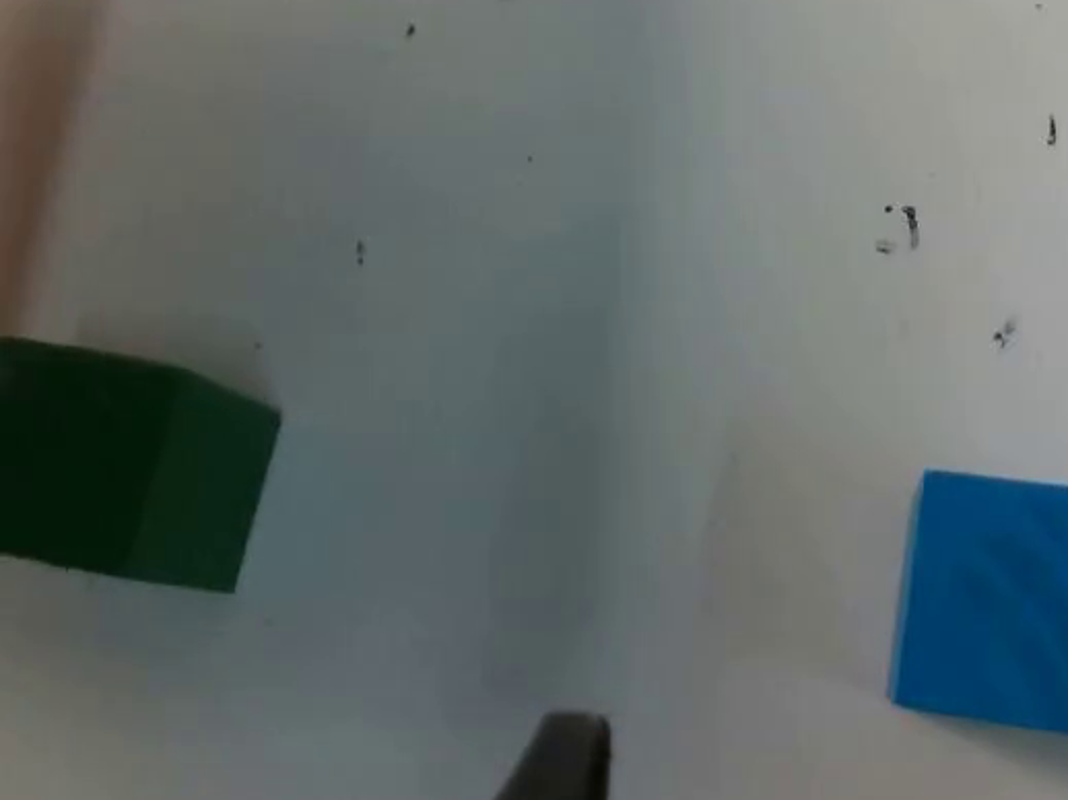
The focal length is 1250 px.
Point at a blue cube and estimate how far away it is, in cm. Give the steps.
Position in the image: (1033, 582)
Endpoints: (1019, 723), (1048, 486)
Size in the image = sqrt((1048 - 1019)^2 + (723 - 486)^2) = 239 px
Real size: about 4.8 cm
Distance = focal length * real size / size in the image = 1250 * 4.8 / 239 = 25.1 cm
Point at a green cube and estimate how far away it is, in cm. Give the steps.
Position in the image: (135, 462)
Endpoints: (105, 574), (143, 361)
Size in the image = sqrt((143 - 105)^2 + (574 - 361)^2) = 216 px
Real size: about 4.9 cm
Distance = focal length * real size / size in the image = 1250 * 4.9 / 216 = 28.4 cm
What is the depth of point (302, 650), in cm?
32.2
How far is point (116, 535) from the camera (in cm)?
27.9
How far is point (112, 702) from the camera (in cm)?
32.7
